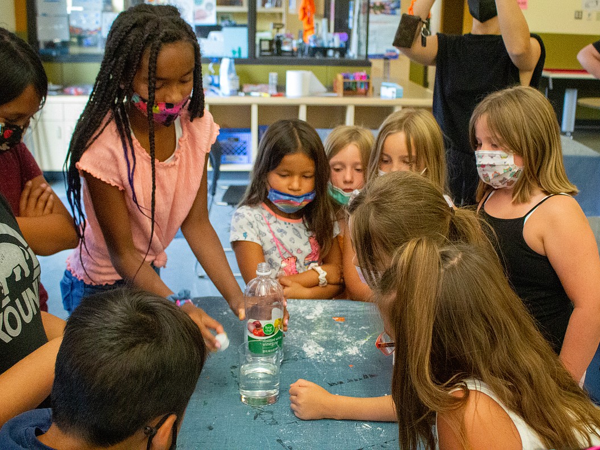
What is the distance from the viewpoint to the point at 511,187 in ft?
5.39

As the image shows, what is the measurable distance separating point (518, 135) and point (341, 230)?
2.27ft

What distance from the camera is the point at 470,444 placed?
928 millimetres

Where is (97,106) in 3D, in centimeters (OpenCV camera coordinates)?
(-51, -30, 146)

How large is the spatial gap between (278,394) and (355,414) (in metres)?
0.17

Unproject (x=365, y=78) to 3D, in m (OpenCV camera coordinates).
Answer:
(0.60, -1.34, 5.27)

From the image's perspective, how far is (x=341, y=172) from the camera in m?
2.17

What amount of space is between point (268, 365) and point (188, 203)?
1.89 ft

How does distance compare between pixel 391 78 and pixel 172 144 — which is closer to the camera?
pixel 172 144

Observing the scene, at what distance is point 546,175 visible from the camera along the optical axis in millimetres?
1569

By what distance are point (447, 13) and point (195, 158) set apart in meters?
7.80

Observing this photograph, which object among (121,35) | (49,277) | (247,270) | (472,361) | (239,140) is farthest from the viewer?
(239,140)

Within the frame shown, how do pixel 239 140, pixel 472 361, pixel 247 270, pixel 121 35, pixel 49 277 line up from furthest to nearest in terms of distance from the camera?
pixel 239 140 → pixel 49 277 → pixel 247 270 → pixel 121 35 → pixel 472 361

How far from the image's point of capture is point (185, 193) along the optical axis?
1.62 m

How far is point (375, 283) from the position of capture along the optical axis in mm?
1131

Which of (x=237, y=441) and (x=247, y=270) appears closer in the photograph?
(x=237, y=441)

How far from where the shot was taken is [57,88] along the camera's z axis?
5.39m

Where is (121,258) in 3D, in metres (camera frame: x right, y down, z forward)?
(-0.46, 0.08, 1.48)

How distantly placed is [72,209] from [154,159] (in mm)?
271

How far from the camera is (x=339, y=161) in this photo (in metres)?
2.16

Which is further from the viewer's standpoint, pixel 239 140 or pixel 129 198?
pixel 239 140

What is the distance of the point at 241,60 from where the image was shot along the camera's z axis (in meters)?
5.54

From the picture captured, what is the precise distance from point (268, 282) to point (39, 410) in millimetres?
709
